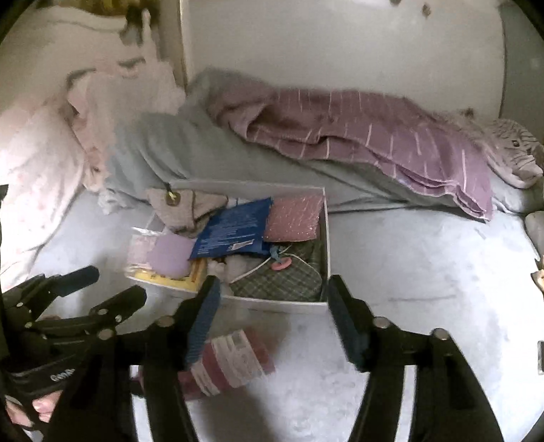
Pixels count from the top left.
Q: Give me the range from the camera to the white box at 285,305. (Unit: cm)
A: It's about 22.8 centimetres away.
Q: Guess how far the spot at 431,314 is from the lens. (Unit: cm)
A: About 21.9 centimetres.
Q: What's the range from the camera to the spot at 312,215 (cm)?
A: Its depth is about 28.8 centimetres.
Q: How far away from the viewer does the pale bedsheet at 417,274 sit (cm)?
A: The camera is 27.1 centimetres from the pale bedsheet at 417,274.
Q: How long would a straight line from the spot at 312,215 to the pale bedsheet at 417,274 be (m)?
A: About 0.188 metres.
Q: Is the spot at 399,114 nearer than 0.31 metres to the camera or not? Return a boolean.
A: False
